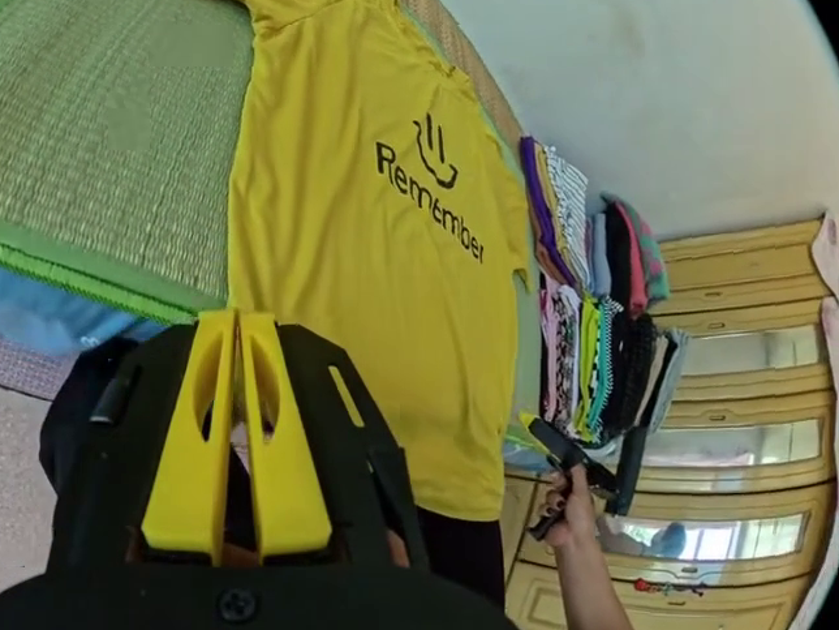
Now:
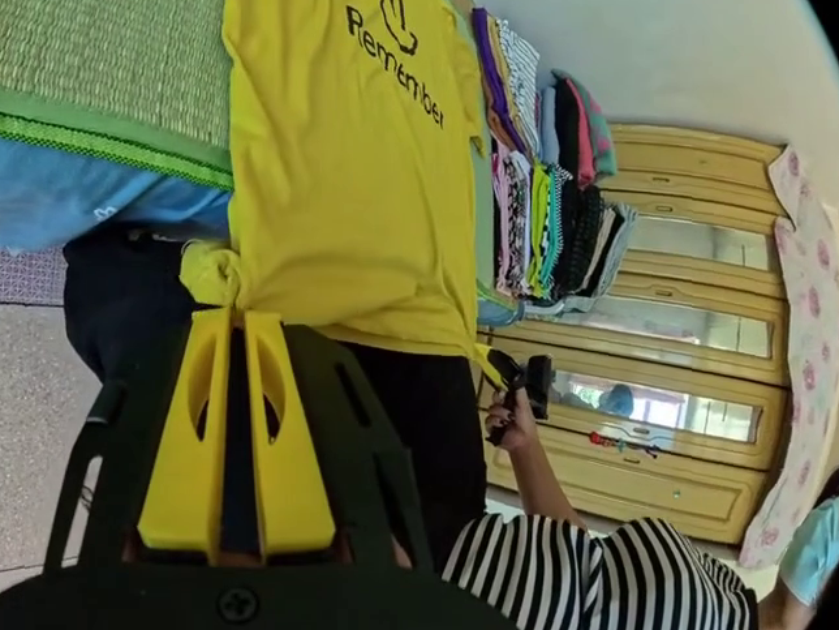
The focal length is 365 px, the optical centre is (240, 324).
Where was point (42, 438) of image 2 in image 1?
[37, 531]
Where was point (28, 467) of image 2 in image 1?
[16, 554]
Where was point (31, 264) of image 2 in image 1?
[59, 364]
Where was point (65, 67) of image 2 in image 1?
[56, 202]
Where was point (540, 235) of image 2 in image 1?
[588, 374]
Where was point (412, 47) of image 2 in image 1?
[450, 180]
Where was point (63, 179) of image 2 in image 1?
[46, 305]
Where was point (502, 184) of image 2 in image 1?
[550, 322]
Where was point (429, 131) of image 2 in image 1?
[466, 268]
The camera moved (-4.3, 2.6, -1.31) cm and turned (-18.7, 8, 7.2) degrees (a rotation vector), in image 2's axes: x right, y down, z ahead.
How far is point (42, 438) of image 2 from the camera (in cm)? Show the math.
Match in image 1: (37, 531)
Lens distortion: too large to triangulate
Estimated depth: about 60.7 cm
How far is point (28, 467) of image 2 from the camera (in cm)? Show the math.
Match in image 1: (16, 554)
Lens distortion: too large to triangulate
Estimated depth: about 59.2 cm
